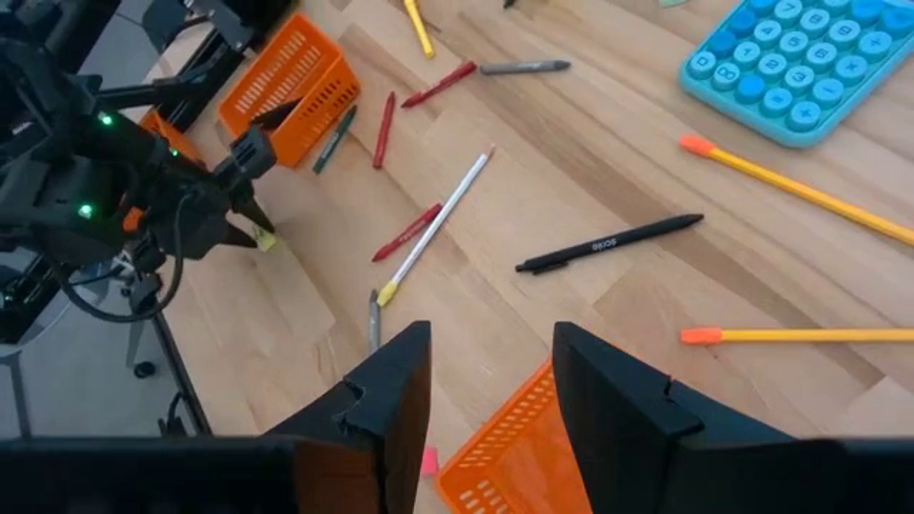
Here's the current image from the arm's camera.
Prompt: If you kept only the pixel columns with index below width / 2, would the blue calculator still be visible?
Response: No.

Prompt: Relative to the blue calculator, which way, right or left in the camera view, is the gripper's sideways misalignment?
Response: Left.

